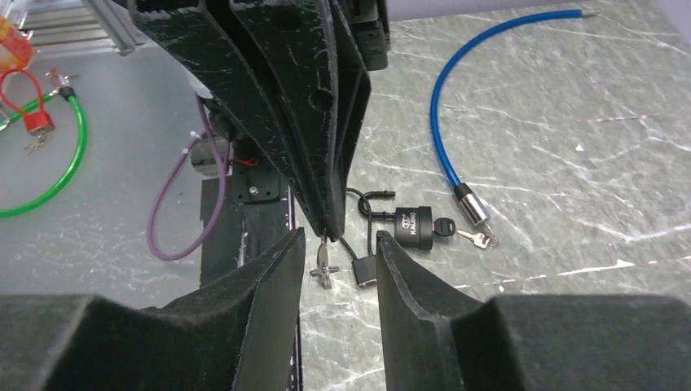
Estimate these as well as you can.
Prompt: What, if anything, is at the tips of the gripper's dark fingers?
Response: A small silver metal piece that looks like a little key is at the fingertips.

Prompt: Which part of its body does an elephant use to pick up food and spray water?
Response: An elephant uses its trunk.

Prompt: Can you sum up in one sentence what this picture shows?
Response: A black robotic gripper reaches over a marble-patterned surface scattered with locks, keys and colored cables.

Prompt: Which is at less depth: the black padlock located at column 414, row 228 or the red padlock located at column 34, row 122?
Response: The black padlock is closer to the camera.

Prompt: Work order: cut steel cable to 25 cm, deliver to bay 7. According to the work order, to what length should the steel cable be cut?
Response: 25 cm

